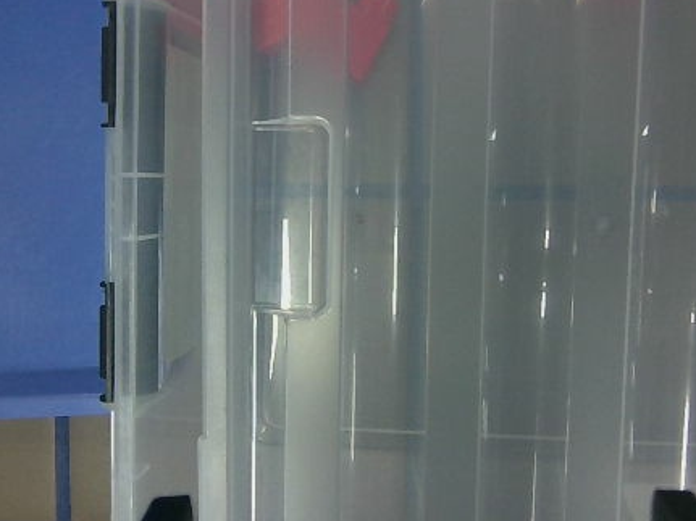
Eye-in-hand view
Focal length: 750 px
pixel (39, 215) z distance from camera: 49.4 centimeters
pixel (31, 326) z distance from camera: 50.4 centimeters
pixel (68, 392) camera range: 48.9 centimeters
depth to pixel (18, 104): 48.6 centimeters
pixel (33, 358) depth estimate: 50.7 centimeters
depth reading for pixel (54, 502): 52.0 centimeters
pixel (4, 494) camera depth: 52.1 centimeters
